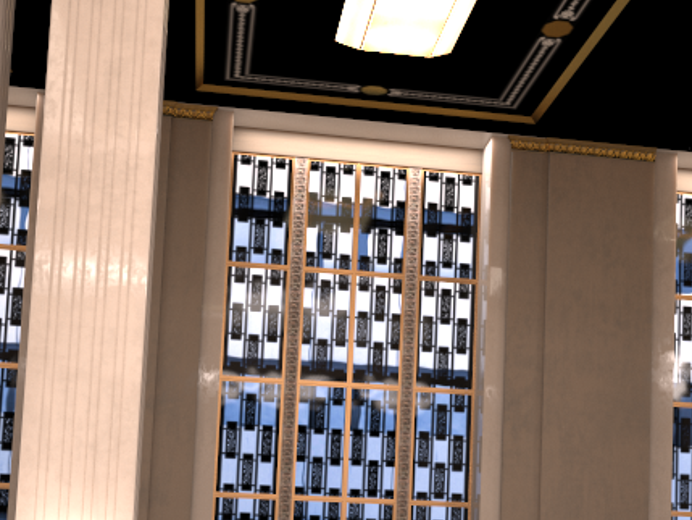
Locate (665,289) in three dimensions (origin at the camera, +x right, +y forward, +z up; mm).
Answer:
(3802, 16726, -342)

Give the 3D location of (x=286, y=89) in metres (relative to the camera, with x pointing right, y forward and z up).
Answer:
(-0.64, 16.27, 1.87)

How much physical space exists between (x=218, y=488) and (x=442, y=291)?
3.51 m

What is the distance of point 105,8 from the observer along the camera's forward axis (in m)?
9.61

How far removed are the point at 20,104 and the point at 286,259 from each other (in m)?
3.43

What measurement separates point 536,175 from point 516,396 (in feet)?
8.66

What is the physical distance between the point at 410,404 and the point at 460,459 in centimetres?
88

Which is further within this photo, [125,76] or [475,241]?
[475,241]

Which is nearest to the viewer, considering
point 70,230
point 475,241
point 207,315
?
point 70,230

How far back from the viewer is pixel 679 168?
17.6 m

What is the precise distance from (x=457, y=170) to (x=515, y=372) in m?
2.65

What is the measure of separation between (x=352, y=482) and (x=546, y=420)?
2.36m

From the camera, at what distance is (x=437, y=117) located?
54.4ft

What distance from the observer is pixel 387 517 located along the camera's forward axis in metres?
16.4

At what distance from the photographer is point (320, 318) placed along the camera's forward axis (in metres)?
16.8

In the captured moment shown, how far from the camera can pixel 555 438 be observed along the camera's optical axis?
52.9ft

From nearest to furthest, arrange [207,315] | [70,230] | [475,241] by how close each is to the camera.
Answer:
[70,230]
[207,315]
[475,241]

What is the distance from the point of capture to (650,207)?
16835 millimetres

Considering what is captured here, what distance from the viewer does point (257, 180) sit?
17086 millimetres

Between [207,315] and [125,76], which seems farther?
[207,315]

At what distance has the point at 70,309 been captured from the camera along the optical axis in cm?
918

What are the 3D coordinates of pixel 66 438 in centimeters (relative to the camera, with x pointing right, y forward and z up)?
(-172, 900, -112)

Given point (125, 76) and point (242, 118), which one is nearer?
point (125, 76)
